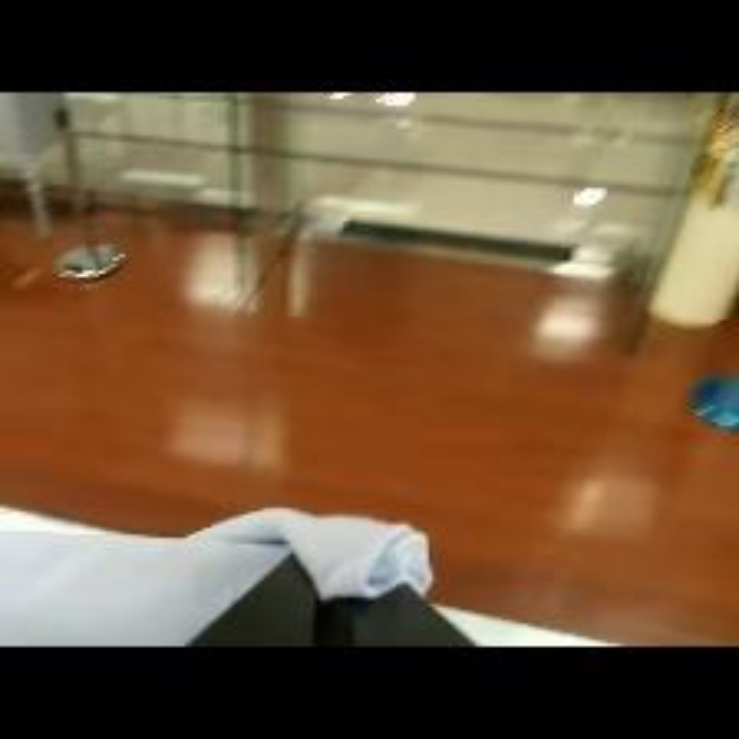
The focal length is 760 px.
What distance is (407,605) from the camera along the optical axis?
0.150 meters

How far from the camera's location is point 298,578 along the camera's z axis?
0.550 feet
